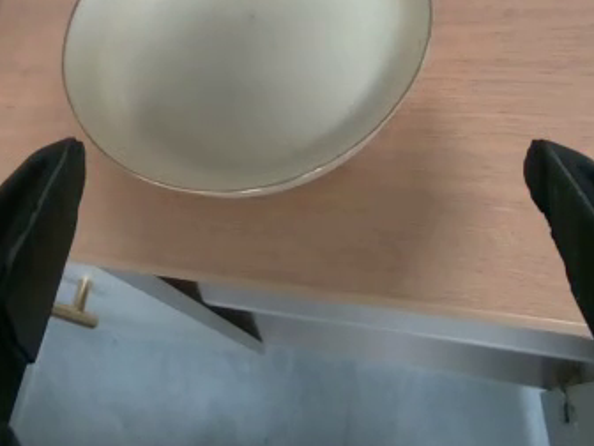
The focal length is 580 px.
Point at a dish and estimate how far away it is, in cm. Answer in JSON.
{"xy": [248, 38], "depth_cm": 24.8}
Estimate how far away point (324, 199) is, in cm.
21.5
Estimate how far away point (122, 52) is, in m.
0.252
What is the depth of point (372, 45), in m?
0.229
